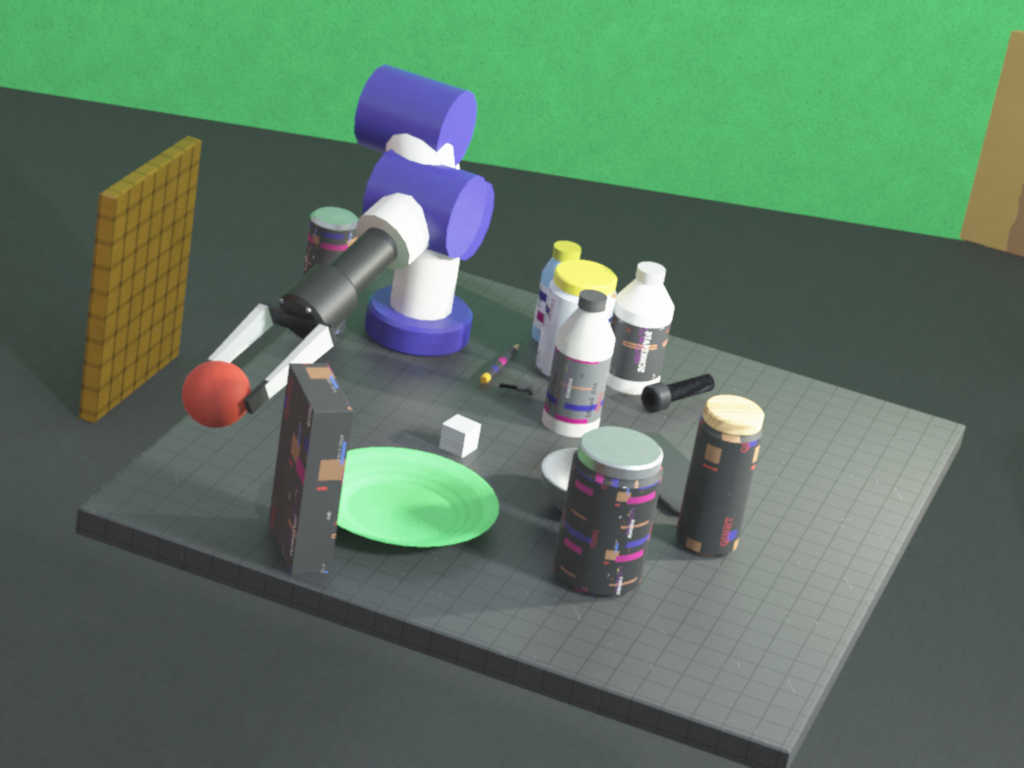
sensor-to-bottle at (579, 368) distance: 9 ft
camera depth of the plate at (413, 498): 9 ft
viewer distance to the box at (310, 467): 8 ft
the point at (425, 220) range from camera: 9 ft
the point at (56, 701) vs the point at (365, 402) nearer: The point at (365, 402)
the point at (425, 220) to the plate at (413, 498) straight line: 1 ft
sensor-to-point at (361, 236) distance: 9 ft
